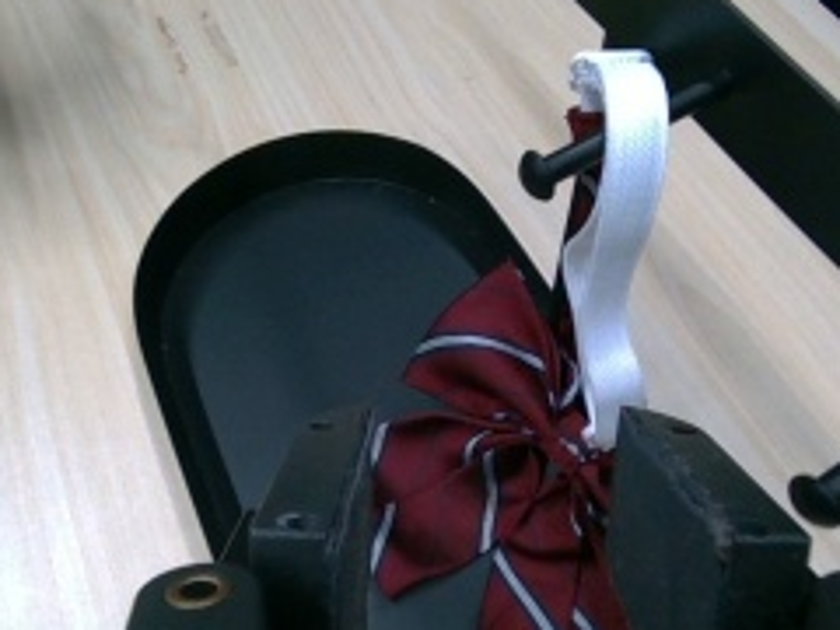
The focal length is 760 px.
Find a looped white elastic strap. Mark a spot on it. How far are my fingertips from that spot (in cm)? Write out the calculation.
Where the fingertips would meet: at (479, 453), depth ≈ 11.2 cm
Looped white elastic strap: at (617, 85), depth ≈ 13.2 cm
Ahead = object depth - fingertip depth = 13.2 - 11.2 = 2.0 cm
Right of the fingertips ≈ 2.6 cm
Down from the fingertips ≈ -6.3 cm
Straight-line distance = sqrt(ahead^2 + right^2 + down^2) = sqrt(2.0^2 + 2.6^2 + (-6.3)^2) = 7.1 cm
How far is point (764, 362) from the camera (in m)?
0.320
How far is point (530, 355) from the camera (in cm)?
26.5
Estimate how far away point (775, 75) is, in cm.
12.5
